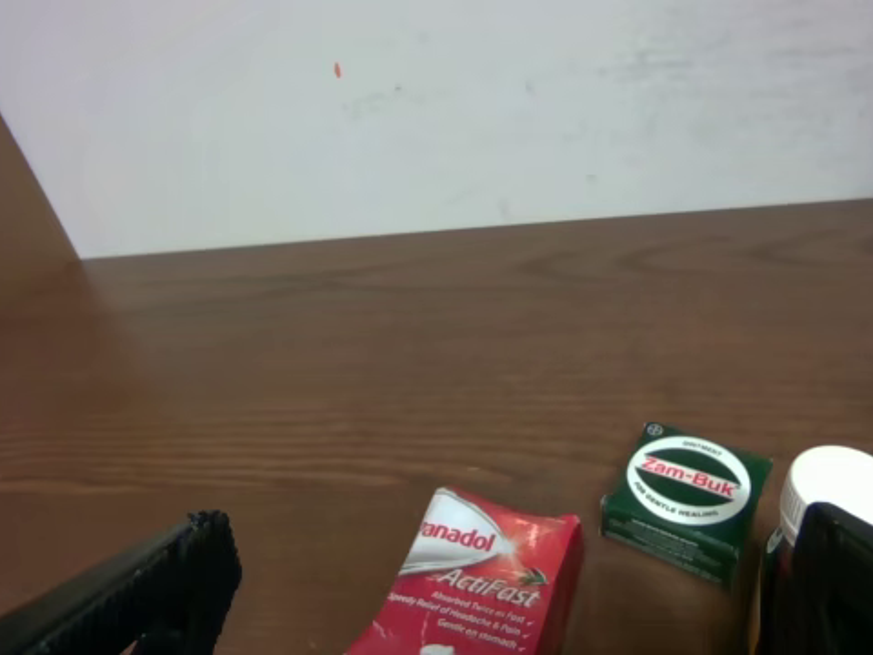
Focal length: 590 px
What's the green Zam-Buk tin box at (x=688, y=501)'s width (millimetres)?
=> Close to 60 millimetres.
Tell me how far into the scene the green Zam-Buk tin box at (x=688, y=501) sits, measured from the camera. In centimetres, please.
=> 26.6 centimetres or so.
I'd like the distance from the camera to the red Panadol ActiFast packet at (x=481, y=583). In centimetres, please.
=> Close to 23.2 centimetres.
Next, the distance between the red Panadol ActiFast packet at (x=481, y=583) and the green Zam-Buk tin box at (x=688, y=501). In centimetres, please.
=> 10.1 centimetres
